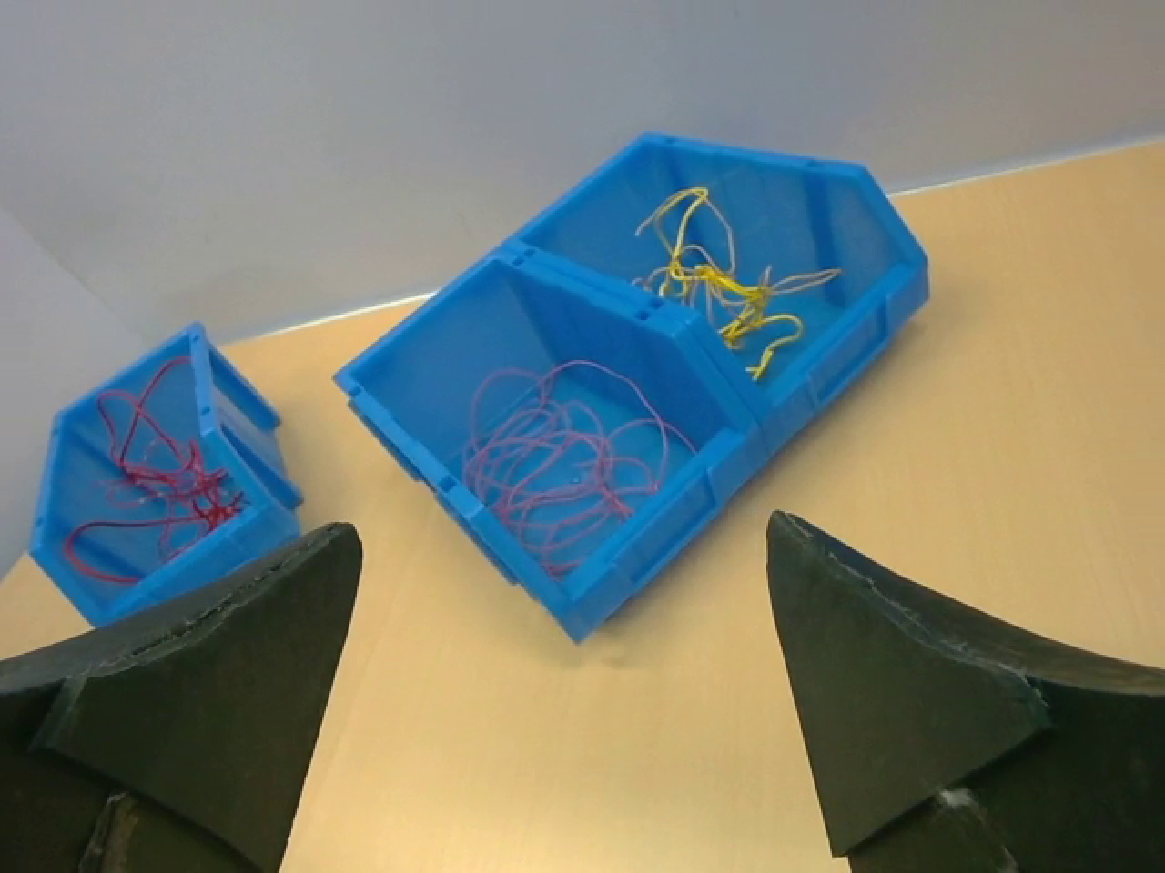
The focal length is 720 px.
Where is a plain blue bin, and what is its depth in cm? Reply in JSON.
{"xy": [204, 404], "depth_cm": 53.4}
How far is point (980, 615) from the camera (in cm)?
9.2
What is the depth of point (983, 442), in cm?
39.2
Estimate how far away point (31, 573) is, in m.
0.690
